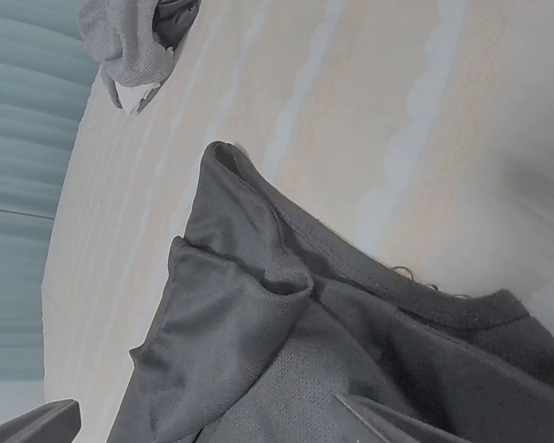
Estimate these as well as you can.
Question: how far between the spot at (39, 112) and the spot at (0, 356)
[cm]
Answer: approximately 185.5 cm

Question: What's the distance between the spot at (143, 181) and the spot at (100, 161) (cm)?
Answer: approximately 29.8 cm

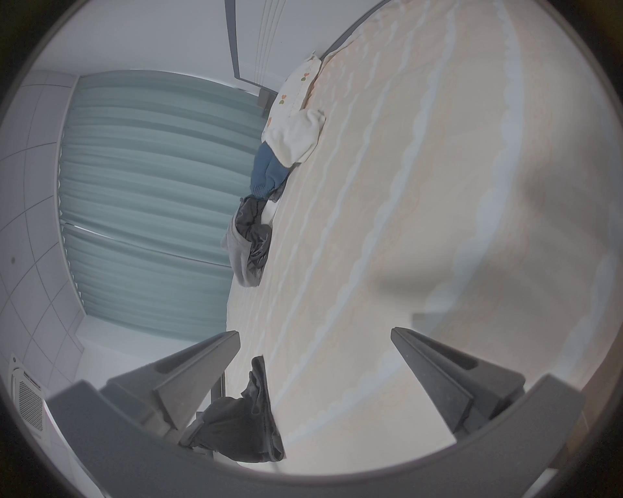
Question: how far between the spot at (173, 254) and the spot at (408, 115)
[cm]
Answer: approximately 208.2 cm

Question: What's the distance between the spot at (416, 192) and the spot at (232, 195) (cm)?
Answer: approximately 164.7 cm

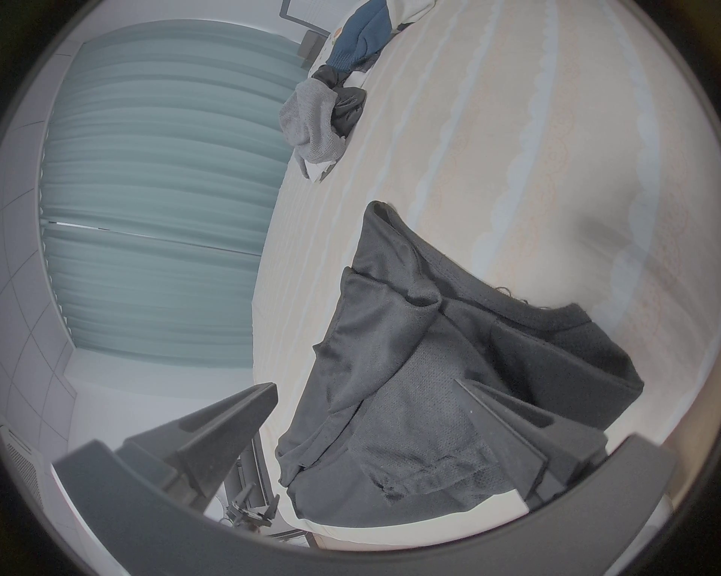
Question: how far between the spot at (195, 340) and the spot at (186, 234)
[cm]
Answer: approximately 117.5 cm

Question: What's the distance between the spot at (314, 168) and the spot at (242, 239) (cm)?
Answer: approximately 139.9 cm

